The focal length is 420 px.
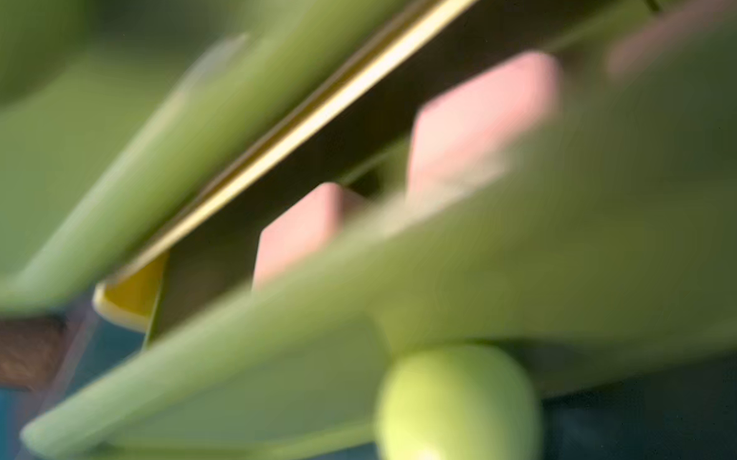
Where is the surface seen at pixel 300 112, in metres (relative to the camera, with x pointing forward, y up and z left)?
(0.064, 0.017, 0.010)

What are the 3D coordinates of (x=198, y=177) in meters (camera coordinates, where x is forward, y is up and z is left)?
(0.072, 0.008, 0.027)

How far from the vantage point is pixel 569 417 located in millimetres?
90

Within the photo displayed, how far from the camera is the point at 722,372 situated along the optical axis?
7.3 centimetres

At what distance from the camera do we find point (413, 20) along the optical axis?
0.052 m

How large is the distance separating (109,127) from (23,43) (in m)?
0.015

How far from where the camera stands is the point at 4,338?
0.407 metres

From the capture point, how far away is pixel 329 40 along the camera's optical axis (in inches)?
2.07

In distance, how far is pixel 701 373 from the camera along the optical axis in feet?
0.245

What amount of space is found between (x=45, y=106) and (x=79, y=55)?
0.40 inches

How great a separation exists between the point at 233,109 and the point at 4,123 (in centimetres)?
2.8

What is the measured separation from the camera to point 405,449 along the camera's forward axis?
0.063m

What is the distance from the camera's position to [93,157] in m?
0.066

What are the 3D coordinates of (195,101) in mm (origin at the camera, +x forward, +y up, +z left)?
(58, 16, 22)

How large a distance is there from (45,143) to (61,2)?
0.93 inches

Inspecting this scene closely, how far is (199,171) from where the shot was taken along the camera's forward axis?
0.070 meters
